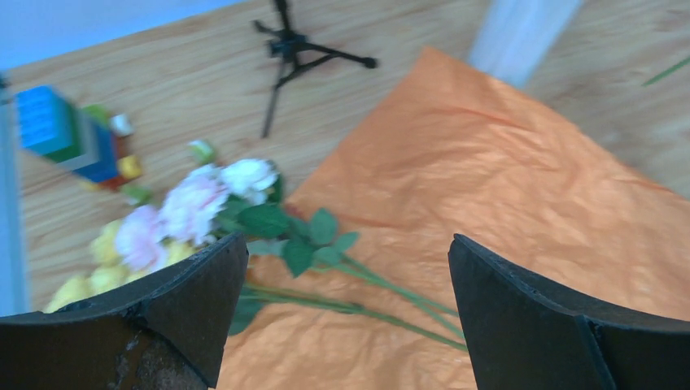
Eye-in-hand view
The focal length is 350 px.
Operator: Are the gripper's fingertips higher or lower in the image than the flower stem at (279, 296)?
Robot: higher
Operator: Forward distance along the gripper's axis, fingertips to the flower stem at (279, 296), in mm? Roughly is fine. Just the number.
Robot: 80
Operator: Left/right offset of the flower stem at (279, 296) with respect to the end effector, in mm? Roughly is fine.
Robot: 79 left
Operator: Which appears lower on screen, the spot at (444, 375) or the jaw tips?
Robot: the spot at (444, 375)
